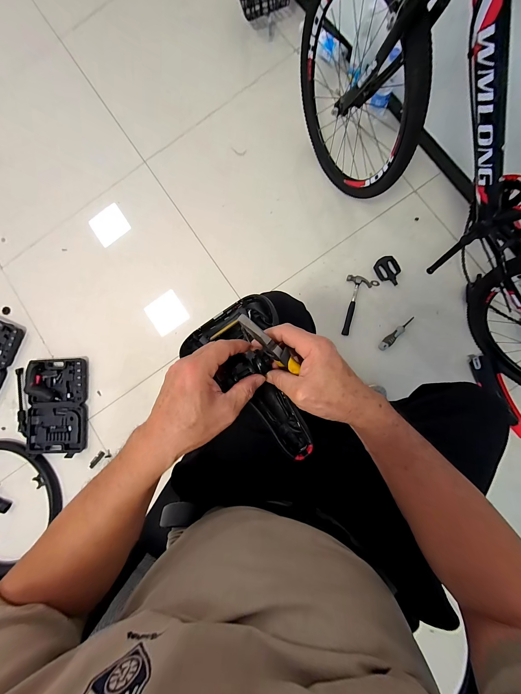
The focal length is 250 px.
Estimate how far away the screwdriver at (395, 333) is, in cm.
92.7
